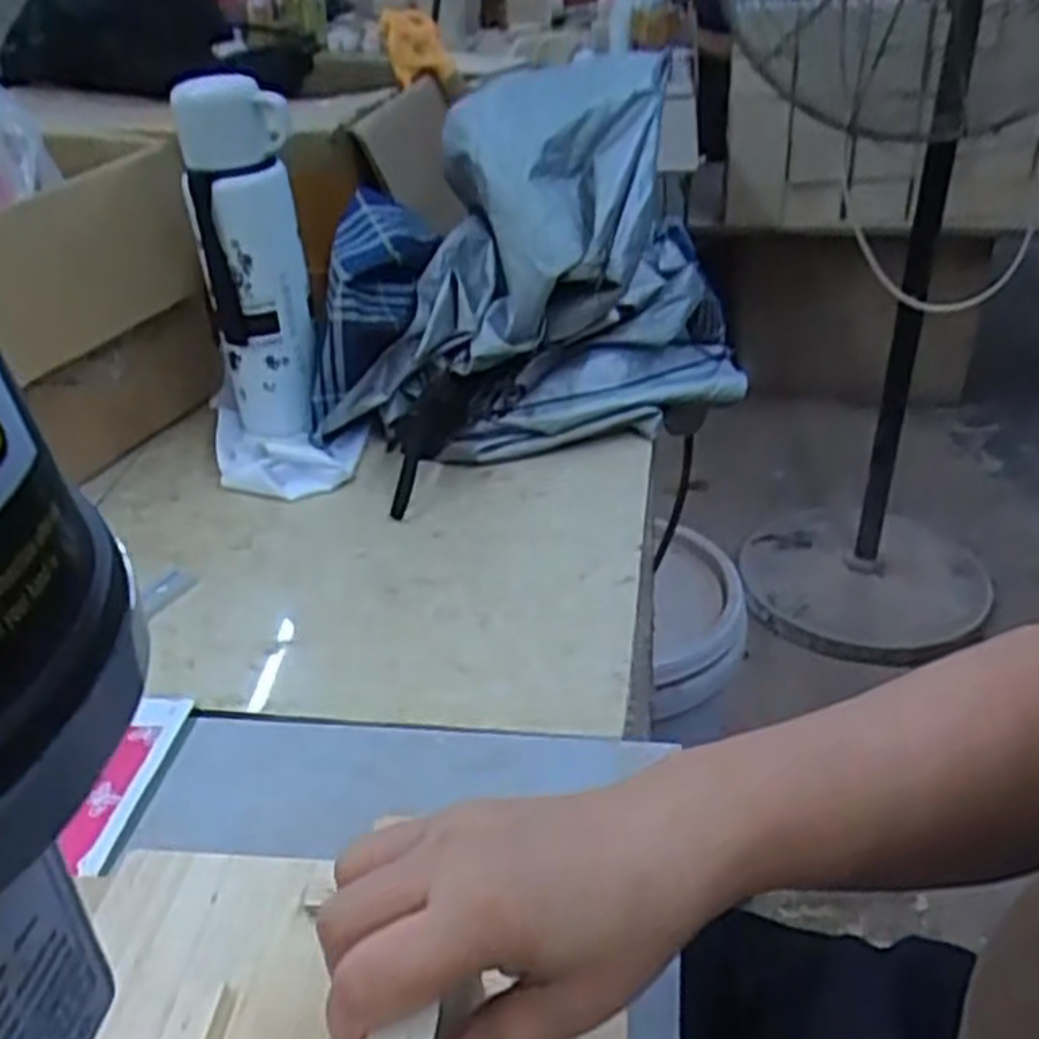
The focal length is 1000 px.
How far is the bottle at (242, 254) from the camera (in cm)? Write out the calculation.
Edges: (224, 74), (279, 437)
Real size ~ 26.7 cm
Apparent size = sqrt((279 - 224)**2 + (437 - 74)**2) = 367 px
Depth = focal length * real size / apparent size = 1000 * 26.7 / 367 = 72.8 cm
